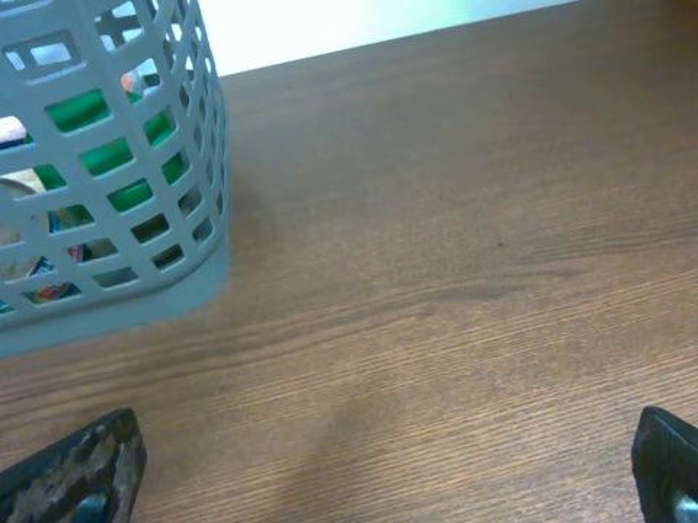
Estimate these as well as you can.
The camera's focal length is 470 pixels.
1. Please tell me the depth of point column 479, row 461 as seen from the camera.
Point column 479, row 461 sits 21.5 cm from the camera.
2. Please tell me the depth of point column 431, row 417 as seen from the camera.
Point column 431, row 417 sits 23.4 cm from the camera.
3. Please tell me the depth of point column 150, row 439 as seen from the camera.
Point column 150, row 439 sits 9.2 cm from the camera.
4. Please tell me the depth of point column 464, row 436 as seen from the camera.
Point column 464, row 436 sits 22.4 cm from the camera.
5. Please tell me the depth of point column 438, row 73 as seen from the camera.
Point column 438, row 73 sits 49.4 cm from the camera.
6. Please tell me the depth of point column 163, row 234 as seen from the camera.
Point column 163, row 234 sits 27.0 cm from the camera.
